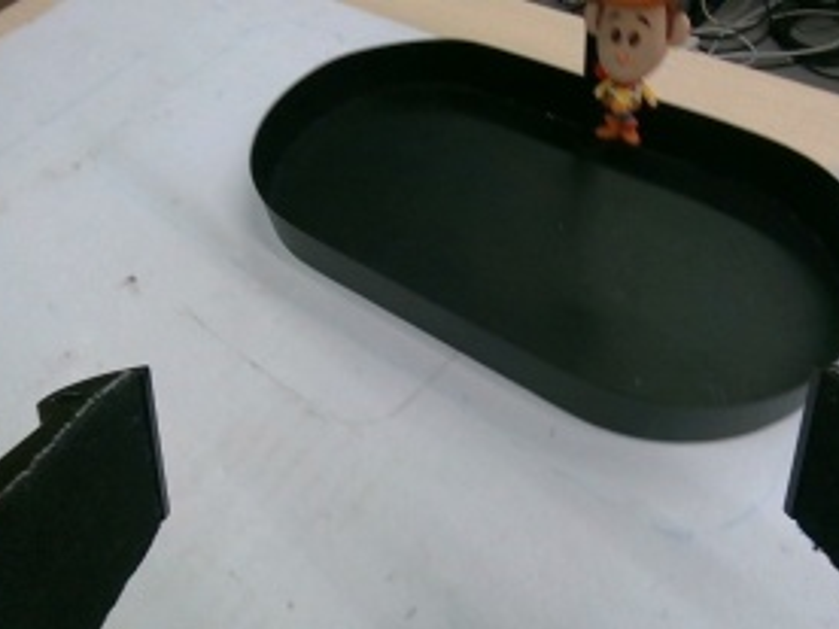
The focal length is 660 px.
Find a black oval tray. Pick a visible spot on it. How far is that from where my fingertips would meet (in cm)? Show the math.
Where the fingertips would meet: pixel (455, 402), depth ~ 11.2 cm
Black oval tray: pixel (652, 274), depth ~ 29.4 cm
Ahead = object depth - fingertip depth = 29.4 - 11.2 = 18.2 cm
Right of the fingertips ~ 10.2 cm
Down from the fingertips ~ -4.6 cm
Distance = sqrt(ahead**2 + right**2 + down**2) = sqrt(18.2**2 + 10.2**2 + (-4.6)**2) = 21.4 cm
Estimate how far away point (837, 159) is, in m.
0.342
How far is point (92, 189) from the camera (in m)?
0.386
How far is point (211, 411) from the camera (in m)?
0.287
